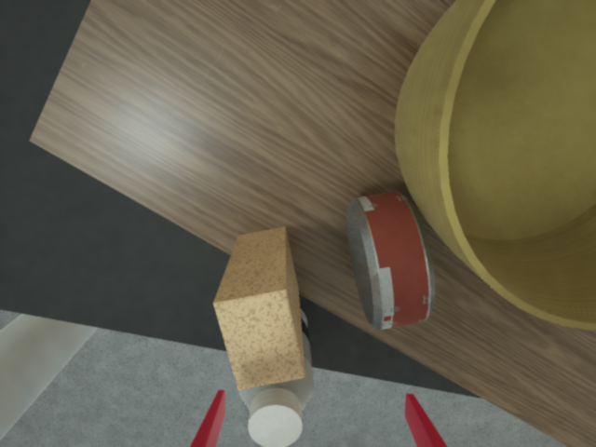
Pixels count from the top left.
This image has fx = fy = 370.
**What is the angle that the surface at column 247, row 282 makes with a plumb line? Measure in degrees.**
0

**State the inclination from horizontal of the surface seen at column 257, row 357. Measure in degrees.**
0

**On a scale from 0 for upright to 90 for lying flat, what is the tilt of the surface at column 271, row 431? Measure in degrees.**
90

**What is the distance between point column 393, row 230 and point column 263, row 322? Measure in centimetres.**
9

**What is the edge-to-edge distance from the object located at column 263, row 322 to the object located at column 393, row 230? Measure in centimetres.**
4

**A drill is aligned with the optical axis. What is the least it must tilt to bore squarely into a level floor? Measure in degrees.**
17

